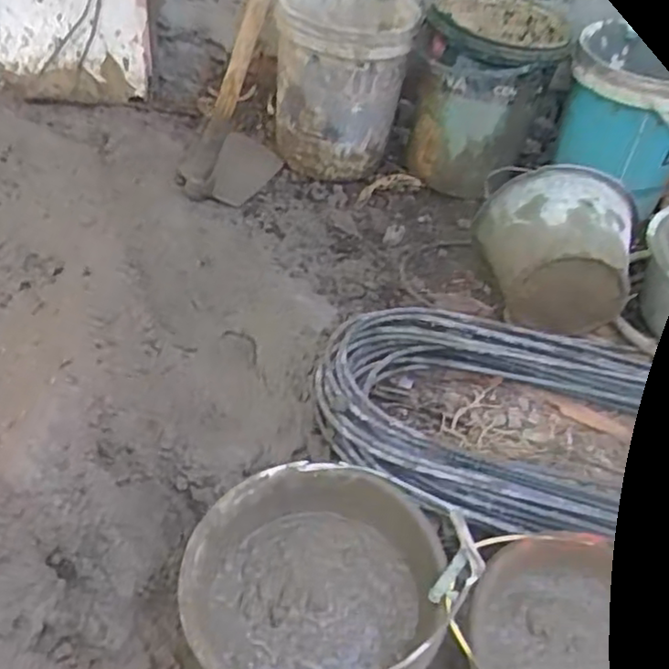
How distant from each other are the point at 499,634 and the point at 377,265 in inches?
32.93

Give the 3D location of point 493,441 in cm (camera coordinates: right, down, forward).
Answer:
(26.5, 18.0, 116.7)

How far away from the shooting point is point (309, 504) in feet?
3.04

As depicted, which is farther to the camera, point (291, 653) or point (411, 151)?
point (411, 151)

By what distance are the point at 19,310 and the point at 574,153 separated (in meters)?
1.15

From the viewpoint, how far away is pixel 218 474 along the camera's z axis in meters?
1.04

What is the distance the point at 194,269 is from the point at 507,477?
2.428 feet

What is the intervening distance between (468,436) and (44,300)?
0.75 metres

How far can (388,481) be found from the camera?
898 mm

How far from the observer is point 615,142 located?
56.23 inches

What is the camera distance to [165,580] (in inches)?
38.15

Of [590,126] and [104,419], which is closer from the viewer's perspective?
[104,419]

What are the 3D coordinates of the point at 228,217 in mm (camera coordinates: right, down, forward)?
(-234, -256, 1534)

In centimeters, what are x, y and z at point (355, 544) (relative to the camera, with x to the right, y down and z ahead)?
(2.8, 27.2, 90.3)

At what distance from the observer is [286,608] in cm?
82.6

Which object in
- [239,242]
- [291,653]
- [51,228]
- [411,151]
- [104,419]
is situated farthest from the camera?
[411,151]

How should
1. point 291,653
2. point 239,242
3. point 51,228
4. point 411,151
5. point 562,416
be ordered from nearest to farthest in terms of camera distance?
1. point 291,653
2. point 562,416
3. point 51,228
4. point 239,242
5. point 411,151

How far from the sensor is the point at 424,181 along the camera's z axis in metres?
1.62

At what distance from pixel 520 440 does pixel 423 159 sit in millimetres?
704

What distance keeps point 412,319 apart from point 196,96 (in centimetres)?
96.9

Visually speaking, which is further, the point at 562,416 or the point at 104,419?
the point at 562,416

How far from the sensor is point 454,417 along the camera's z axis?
1.19 meters

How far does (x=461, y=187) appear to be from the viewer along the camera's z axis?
5.208 feet
